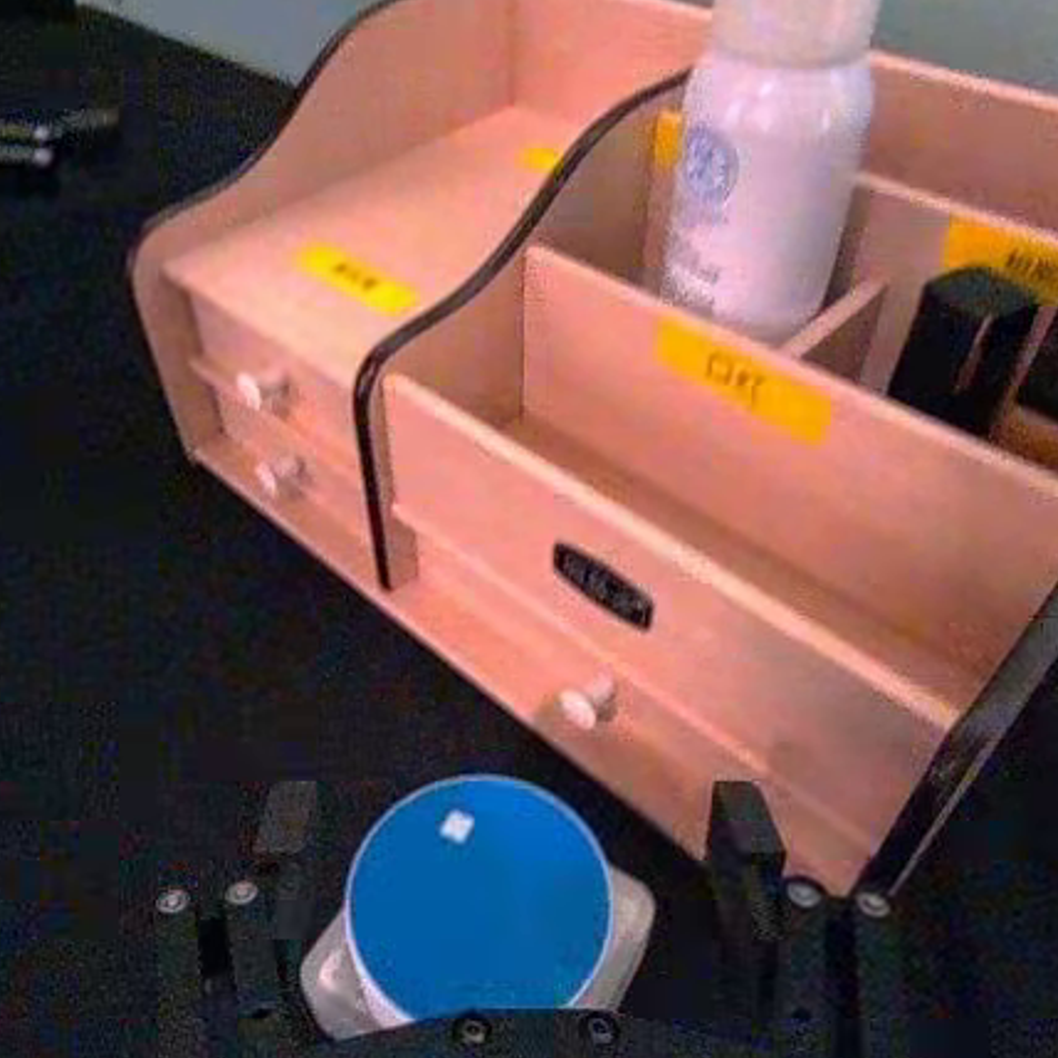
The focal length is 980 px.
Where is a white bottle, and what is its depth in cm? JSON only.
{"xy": [772, 134], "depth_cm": 22.1}
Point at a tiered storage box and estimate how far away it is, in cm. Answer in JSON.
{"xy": [500, 532], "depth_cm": 25.6}
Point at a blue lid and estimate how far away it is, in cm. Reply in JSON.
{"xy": [475, 903], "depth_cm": 19.3}
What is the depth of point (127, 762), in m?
0.283
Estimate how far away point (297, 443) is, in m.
0.324
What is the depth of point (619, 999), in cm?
22.3
